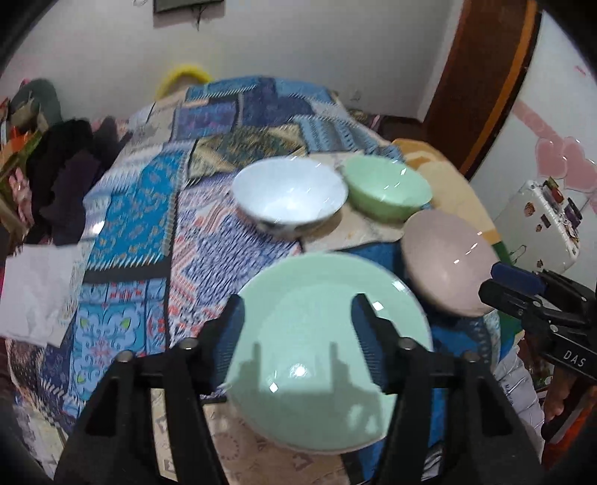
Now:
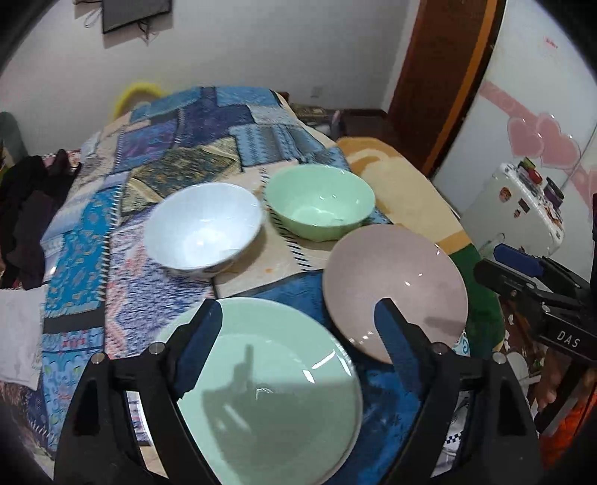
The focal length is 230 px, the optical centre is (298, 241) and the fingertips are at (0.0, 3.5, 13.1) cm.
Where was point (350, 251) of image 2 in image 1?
[418, 227]
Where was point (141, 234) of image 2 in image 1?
[214, 196]
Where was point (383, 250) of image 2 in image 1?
[440, 232]
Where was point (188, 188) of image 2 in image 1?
[273, 158]
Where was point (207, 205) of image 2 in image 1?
[291, 176]
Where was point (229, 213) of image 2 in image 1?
[312, 184]
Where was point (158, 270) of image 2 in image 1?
[237, 228]
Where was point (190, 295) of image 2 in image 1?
[278, 250]
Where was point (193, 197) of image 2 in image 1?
[277, 167]
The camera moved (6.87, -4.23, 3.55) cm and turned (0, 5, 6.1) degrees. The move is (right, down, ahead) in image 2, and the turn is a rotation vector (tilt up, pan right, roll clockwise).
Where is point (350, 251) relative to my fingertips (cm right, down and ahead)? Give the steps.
In image 1: (418, 227)
Lens distortion: too large to triangulate
Depth ≈ 23.0 cm
Right of the camera = (x − centre x) × depth / focal length = (350 − 298) × 23.0 / 230 = 5.2 cm
Down from the camera = (y − centre y) × depth / focal length = (251 − 241) × 23.0 / 230 = 1.0 cm
Offset = (right, down, depth) − fingertips = (5.2, 1.0, 23.0) − (0.0, 3.5, 13.1) = (5.2, -2.5, 9.9) cm
Is that point where the fingertips would close? no
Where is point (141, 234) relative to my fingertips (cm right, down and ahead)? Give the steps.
In image 1: (214, 196)
Lens distortion: too large to triangulate
Depth ≈ 27.3 cm
Right of the camera ≈ -22.4 cm
Down from the camera ≈ -0.9 cm
Offset = (right, down, depth) − fingertips = (-22.4, -0.9, 27.3) − (0.0, 3.5, 13.1) = (-22.4, -4.4, 14.2) cm
Is that point where the fingertips would close? no
